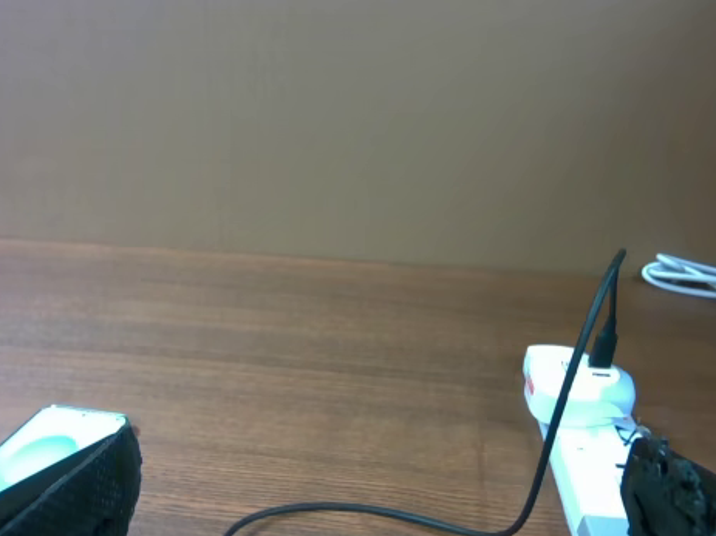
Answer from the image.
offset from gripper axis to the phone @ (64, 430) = left by 8.6 inches, down by 6.5 inches
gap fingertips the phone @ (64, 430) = 13.1 inches
